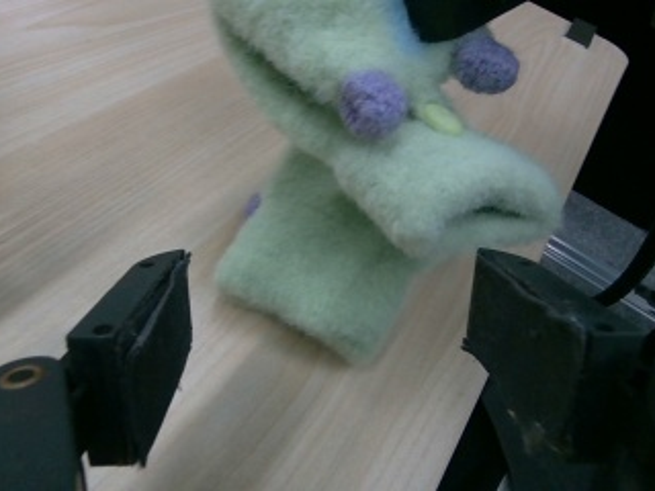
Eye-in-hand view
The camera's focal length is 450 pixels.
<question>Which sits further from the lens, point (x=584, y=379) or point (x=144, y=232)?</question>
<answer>point (x=144, y=232)</answer>
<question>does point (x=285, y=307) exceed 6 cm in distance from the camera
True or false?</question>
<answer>true</answer>
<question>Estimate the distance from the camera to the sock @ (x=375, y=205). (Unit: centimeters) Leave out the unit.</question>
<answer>10.1</answer>
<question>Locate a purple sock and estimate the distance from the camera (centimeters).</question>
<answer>no purple sock in view</answer>
